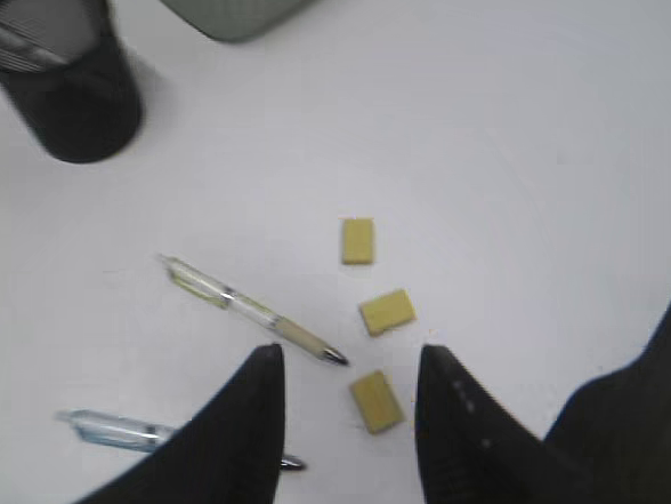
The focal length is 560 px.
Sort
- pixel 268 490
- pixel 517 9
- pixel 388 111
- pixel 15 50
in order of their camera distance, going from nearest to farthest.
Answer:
1. pixel 268 490
2. pixel 15 50
3. pixel 388 111
4. pixel 517 9

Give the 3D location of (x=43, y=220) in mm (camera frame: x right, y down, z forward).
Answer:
(-207, -23, 403)

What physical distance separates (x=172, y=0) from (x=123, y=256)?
229 mm

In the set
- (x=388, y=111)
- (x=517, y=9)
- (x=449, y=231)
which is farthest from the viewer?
(x=517, y=9)

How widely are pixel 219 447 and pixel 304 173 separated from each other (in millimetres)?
362

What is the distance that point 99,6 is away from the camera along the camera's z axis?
1.238 feet

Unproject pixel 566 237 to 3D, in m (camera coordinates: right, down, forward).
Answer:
(0.172, -0.011, 0.418)

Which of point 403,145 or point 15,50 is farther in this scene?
point 403,145

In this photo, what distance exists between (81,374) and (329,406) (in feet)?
0.516

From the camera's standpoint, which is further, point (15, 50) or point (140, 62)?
point (140, 62)

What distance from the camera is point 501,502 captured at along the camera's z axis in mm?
67

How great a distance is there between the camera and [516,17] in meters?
0.510

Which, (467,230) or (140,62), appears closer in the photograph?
(467,230)

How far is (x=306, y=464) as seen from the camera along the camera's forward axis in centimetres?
34.4

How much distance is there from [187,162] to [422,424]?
358 mm

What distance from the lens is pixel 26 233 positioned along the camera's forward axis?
39.8 cm

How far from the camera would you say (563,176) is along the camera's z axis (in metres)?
0.440

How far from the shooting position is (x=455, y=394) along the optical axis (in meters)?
0.095

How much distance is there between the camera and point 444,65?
19.04 inches

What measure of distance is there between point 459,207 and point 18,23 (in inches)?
12.78

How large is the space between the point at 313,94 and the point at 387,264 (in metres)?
0.164

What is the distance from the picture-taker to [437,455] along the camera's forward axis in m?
0.101

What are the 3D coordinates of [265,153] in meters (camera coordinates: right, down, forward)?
(-0.055, -0.077, 0.437)
